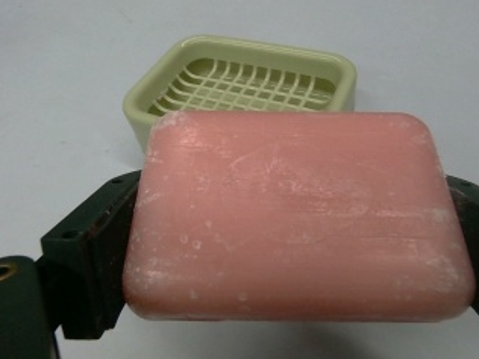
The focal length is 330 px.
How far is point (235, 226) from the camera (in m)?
0.068
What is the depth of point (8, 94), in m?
0.266
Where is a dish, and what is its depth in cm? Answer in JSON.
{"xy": [241, 82], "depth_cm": 21.6}
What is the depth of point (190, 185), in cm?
7.3
